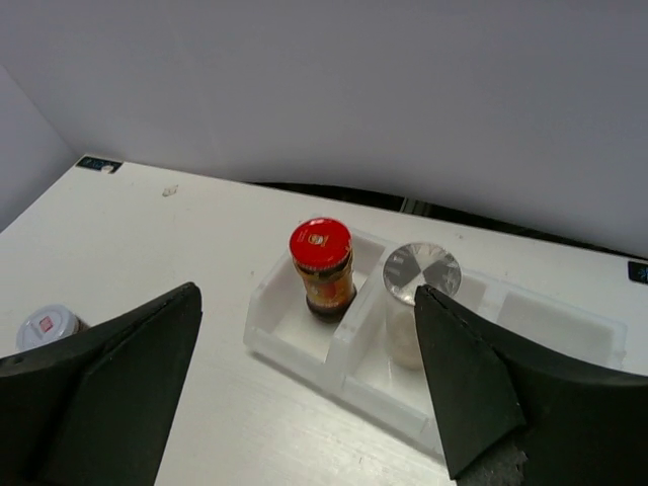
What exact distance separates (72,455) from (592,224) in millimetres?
608

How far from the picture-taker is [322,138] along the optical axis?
0.609m

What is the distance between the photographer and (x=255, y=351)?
19.78 inches

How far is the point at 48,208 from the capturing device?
73.8 centimetres

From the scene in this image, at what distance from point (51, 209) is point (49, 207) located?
0.034 ft

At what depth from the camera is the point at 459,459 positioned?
0.102 meters

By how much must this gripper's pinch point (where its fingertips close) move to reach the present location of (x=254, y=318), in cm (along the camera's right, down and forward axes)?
(-7.6, 6.5, 31.7)

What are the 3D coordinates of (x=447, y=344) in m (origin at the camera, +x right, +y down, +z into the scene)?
(0.035, 0.027, 0.112)

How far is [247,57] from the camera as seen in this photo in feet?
1.778

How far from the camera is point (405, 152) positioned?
1.876 ft

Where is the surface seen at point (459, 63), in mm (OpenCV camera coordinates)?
(151, -209, 442)

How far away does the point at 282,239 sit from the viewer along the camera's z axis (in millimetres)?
610

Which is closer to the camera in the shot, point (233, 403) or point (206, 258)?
point (233, 403)

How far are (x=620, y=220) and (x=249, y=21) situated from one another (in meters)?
0.535

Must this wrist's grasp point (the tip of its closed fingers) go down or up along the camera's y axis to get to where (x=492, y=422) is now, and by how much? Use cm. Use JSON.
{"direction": "down", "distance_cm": 2.0}

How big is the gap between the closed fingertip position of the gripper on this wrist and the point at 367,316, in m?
0.290

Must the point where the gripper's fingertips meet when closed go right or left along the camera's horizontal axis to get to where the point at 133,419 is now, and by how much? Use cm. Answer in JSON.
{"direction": "left", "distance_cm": 4.1}

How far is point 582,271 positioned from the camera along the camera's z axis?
1.668ft

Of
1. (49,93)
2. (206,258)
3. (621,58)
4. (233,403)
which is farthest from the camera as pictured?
(49,93)

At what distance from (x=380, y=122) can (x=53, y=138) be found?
2.230 feet

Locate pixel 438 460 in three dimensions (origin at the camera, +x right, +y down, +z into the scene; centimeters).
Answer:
(11.7, 21.5, 40.0)

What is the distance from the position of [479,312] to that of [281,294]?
233 millimetres

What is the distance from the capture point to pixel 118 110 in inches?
27.75

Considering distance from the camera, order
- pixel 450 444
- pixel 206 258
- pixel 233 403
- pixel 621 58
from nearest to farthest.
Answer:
pixel 450 444 → pixel 621 58 → pixel 233 403 → pixel 206 258

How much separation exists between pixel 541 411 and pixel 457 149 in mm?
514

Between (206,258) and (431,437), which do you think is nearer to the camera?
(431,437)

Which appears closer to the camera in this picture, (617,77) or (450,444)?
(450,444)
